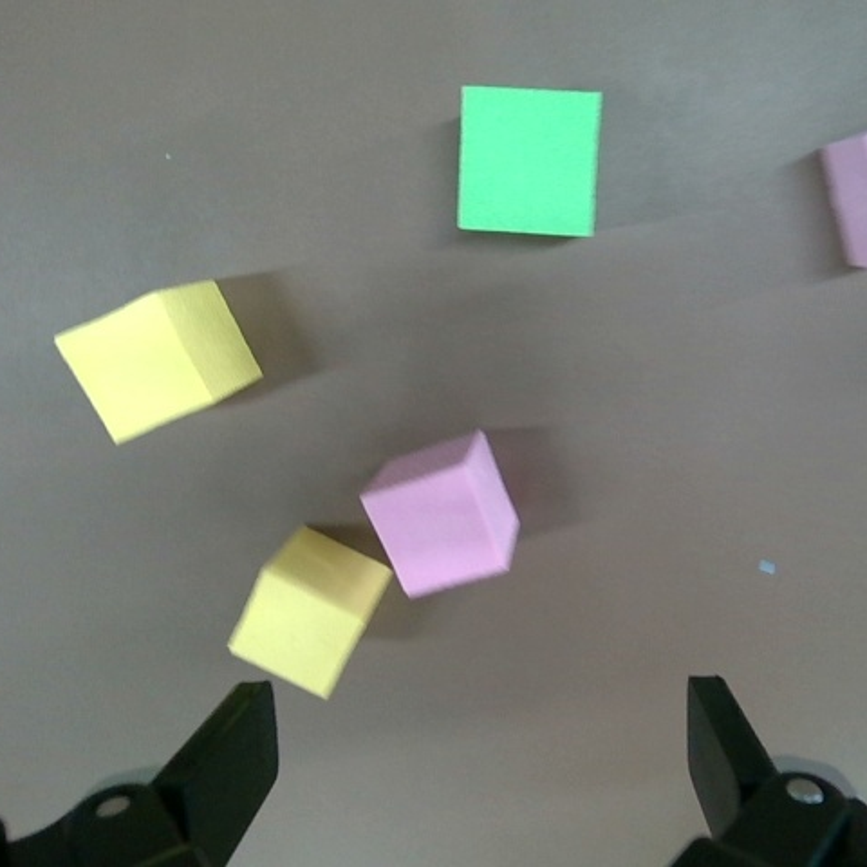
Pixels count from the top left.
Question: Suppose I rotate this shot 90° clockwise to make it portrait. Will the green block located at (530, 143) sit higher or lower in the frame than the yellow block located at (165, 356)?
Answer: lower

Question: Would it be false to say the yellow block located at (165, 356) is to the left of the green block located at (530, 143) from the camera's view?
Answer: no

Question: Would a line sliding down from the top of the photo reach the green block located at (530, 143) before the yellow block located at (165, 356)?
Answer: yes

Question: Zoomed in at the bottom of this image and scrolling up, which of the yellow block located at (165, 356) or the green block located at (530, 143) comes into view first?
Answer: the yellow block

